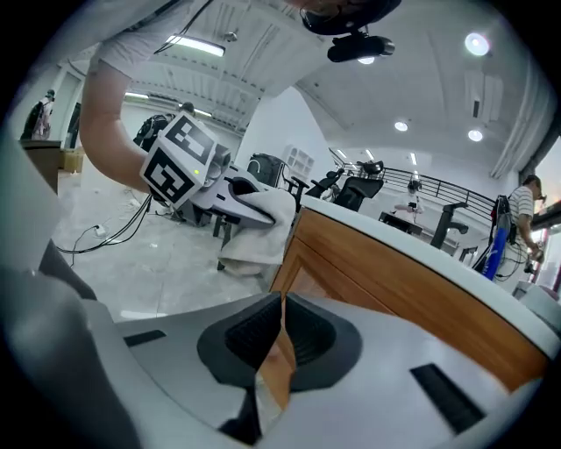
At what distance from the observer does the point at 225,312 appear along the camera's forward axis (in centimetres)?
7.3

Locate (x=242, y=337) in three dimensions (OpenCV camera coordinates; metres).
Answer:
(-0.025, 0.067, 0.064)

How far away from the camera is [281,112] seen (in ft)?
8.75

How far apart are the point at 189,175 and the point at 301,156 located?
4064mm

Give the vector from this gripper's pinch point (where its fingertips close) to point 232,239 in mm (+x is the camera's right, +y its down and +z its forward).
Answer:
(-77, -30, 105)

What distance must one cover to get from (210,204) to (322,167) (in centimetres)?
474.6

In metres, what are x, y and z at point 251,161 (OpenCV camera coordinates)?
(-0.634, -1.257, 2.411)

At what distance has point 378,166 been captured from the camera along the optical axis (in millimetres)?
1279

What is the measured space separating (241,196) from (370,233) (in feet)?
0.67

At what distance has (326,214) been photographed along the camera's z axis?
246 millimetres

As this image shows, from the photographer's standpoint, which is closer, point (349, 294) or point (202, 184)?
point (202, 184)

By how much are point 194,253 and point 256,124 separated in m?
2.83

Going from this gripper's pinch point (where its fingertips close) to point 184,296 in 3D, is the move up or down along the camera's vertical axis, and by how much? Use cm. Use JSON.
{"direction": "down", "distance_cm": 39.8}

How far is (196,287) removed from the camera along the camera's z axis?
0.78 metres

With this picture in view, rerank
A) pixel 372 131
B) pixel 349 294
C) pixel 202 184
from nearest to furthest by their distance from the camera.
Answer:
1. pixel 202 184
2. pixel 349 294
3. pixel 372 131

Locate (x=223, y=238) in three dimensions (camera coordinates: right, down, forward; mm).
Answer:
(-769, 168, 1596)

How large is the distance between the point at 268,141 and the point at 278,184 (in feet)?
4.20

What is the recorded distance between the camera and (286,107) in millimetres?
2664

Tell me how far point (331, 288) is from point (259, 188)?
214 millimetres

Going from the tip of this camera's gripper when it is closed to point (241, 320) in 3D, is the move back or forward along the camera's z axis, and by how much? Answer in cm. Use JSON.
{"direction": "back", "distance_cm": 4.0}

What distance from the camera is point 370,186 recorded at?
1.31 m

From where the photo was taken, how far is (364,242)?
0.593 ft

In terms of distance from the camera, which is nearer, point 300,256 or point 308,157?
point 300,256

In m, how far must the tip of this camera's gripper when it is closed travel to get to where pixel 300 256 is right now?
0.18

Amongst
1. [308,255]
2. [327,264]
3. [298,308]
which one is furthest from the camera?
[308,255]

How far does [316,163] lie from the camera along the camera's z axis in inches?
157.63

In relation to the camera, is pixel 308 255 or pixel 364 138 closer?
pixel 308 255
